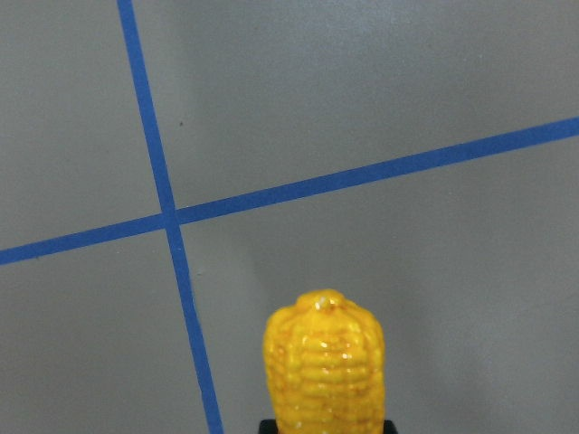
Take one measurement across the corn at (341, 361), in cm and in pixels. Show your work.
Physical span ≈ 4.1 cm
Edges: (264, 361), (384, 361)
Apparent span = 384 − 264 = 120 px
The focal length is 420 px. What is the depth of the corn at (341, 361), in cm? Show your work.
Depth = focal length × physical span ÷ apparent span = 420 × 4.1 ÷ 120 = 14.3 cm
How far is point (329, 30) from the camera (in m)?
0.247
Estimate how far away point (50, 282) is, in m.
0.286
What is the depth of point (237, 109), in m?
0.258
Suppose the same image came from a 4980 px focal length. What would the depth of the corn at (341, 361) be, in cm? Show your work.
Depth = focal length × physical span ÷ apparent span = 4980 × 4.1 ÷ 120 = 170.2 cm
